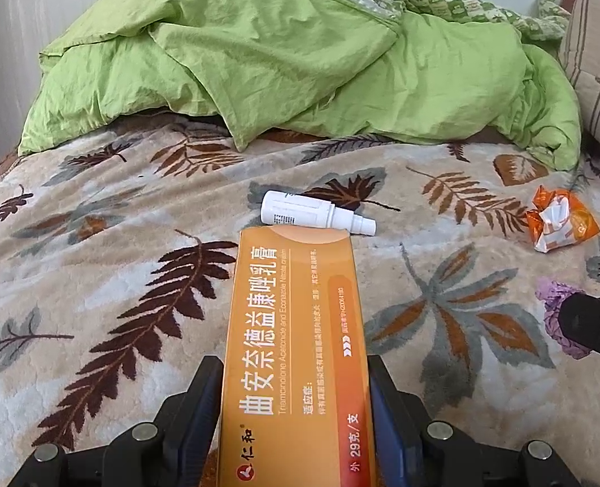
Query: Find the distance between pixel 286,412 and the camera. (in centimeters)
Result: approximately 9.1 cm
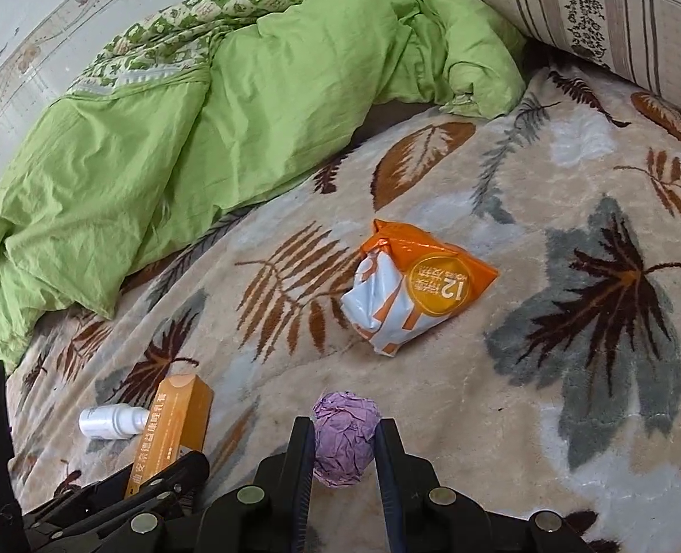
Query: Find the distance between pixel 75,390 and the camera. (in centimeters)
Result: approximately 31.2 cm
